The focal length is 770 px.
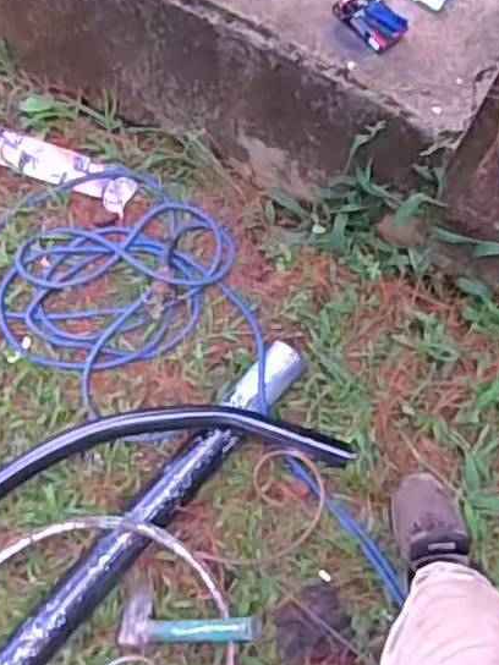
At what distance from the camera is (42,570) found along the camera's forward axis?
1.270 metres

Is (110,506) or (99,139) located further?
(99,139)

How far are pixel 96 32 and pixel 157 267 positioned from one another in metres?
0.425

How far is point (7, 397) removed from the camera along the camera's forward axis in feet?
4.472

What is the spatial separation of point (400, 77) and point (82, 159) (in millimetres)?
668

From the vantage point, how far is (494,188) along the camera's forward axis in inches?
47.80

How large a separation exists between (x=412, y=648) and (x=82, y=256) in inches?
38.00

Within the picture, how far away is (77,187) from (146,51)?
31.1cm

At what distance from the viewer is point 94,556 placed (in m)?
1.249

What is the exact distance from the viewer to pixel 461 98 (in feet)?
3.656

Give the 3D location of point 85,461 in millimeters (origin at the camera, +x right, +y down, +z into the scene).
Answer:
(-284, 222, 1336)

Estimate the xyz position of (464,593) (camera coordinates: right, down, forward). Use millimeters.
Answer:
(215, 261, 773)

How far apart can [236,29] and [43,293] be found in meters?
0.600

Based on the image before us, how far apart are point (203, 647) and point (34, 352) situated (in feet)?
1.916

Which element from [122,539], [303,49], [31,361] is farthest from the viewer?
[31,361]

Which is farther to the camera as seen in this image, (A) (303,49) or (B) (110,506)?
(B) (110,506)

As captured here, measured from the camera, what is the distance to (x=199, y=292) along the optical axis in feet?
4.699

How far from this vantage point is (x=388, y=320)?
1.407 m

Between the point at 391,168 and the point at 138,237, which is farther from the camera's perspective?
the point at 138,237

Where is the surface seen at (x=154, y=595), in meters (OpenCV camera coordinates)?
(-0.154, 0.428, 1.262)

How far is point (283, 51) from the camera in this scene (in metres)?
1.133

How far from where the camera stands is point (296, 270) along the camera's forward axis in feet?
4.682

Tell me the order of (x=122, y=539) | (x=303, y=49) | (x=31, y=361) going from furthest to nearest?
(x=31, y=361), (x=122, y=539), (x=303, y=49)
